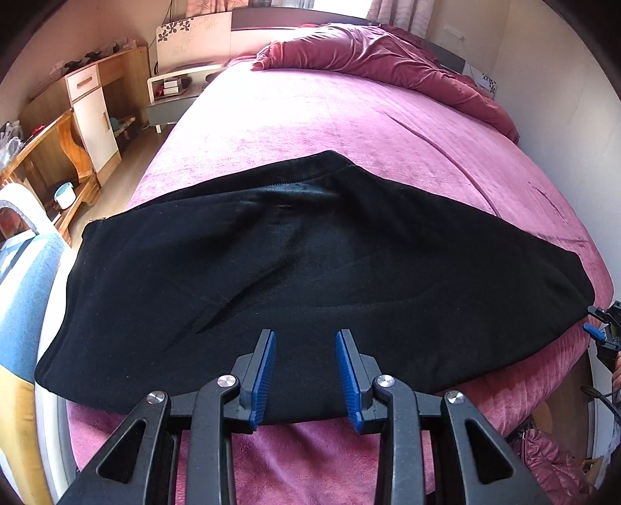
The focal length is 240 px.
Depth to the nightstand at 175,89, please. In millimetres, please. Its depth is about 1040 mm.
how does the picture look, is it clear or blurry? it's pretty clear and well lit, with some wide-angle distortion.
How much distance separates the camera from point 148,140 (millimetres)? Close to 1191 mm.
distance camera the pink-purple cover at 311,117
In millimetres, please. Depth: 380 mm.
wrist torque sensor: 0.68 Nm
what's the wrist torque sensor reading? 0.68 Nm
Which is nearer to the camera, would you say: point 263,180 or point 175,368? I'd say point 175,368.
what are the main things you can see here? bed, pink cover, black cloth, desk, nightstand, curtains, gripper
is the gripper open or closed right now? it's open, with a gap between the two jaws.
